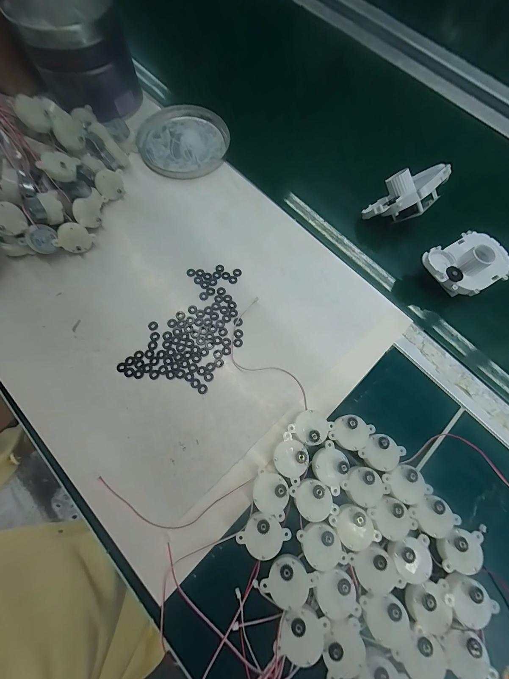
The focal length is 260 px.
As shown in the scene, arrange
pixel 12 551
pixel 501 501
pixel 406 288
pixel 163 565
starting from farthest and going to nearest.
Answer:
1. pixel 406 288
2. pixel 501 501
3. pixel 163 565
4. pixel 12 551

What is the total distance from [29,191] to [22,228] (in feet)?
0.138

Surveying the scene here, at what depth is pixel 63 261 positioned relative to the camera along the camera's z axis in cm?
31.7

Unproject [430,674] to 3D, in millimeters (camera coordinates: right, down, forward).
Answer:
(132, 251, 196)

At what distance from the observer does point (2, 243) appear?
295 mm

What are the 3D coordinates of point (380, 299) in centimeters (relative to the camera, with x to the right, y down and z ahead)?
(15.8, -5.0, 32.9)

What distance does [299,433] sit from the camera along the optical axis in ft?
0.816

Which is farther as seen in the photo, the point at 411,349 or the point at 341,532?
the point at 411,349

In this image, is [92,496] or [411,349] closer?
[92,496]

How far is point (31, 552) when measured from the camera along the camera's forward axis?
0.193 metres

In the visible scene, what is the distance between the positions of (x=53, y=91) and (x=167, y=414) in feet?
1.521

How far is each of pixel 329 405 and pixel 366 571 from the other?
0.453ft

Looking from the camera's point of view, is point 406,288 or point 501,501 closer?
point 501,501

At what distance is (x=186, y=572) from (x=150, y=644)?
0.220m

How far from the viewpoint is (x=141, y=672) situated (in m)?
0.314

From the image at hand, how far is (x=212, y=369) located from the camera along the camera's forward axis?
287mm

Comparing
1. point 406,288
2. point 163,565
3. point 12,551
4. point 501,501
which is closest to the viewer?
point 12,551

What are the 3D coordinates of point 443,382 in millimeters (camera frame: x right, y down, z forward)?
(216, 50, 298)

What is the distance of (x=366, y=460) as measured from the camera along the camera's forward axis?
0.244 metres

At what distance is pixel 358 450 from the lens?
24.6 cm

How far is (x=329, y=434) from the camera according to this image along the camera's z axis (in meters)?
0.250

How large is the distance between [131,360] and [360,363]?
25.6cm

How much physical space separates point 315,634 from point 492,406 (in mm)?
280
